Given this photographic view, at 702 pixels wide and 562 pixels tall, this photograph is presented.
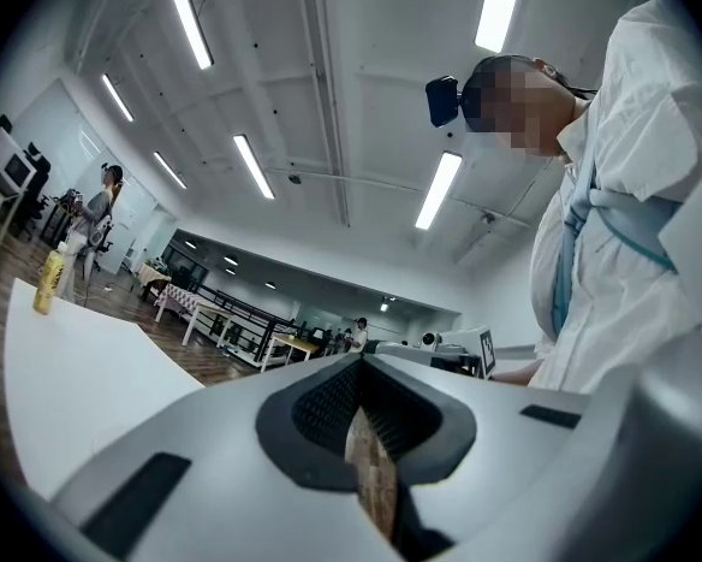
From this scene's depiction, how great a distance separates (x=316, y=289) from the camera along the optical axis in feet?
16.705

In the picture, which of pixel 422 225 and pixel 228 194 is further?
pixel 228 194

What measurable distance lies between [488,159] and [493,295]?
199.9cm

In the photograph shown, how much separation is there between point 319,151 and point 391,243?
2.140 m

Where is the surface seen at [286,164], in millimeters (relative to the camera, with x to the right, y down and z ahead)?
(-1152, -2027, 2749)

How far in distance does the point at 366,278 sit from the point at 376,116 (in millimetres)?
2540

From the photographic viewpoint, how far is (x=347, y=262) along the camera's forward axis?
347.1cm

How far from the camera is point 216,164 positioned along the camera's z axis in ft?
10.236

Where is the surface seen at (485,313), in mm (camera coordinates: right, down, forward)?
(2162, 559, 2519)

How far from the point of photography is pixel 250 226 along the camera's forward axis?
3878 millimetres

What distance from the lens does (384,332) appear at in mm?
4836

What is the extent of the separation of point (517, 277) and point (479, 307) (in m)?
0.900

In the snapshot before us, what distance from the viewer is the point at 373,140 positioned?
1924mm

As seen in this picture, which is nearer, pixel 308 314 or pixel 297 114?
pixel 297 114

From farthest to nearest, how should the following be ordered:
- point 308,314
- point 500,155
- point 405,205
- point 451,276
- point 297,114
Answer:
point 308,314 → point 451,276 → point 405,205 → point 297,114 → point 500,155

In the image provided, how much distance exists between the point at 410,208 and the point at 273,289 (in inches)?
166.36

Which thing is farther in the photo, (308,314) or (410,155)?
(308,314)

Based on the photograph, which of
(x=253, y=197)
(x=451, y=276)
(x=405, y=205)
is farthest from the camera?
(x=253, y=197)

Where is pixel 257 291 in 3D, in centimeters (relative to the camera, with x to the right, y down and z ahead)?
(-273.4, 33.9, 505.8)

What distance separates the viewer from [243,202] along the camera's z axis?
4.132 meters

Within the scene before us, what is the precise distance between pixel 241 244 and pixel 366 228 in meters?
2.818

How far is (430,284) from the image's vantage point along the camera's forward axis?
320.9 cm

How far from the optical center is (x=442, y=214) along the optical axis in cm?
258.3
